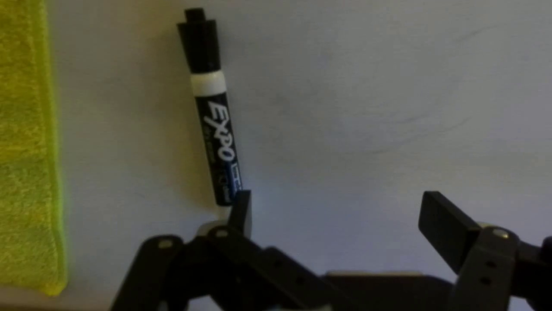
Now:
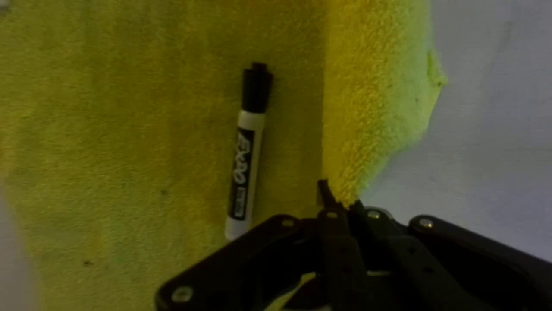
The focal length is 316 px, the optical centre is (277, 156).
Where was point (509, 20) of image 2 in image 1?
out of view
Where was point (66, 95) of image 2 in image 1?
out of view
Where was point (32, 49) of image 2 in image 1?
out of view
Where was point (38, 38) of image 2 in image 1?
out of view
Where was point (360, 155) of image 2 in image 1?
moved
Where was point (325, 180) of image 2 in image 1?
on the gripper
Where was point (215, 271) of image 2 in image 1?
on the gripper
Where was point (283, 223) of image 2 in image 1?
on the gripper
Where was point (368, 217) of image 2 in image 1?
on the gripper
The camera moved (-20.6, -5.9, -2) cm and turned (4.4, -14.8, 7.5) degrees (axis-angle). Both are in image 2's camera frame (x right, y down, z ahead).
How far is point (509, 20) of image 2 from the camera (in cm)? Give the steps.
Same point in image 1: out of view, so can't triangulate
Estimated depth ≈ 16.8 cm
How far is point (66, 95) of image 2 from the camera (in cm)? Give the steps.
Same point in image 1: out of view, so can't triangulate
Estimated depth ≈ 22.2 cm
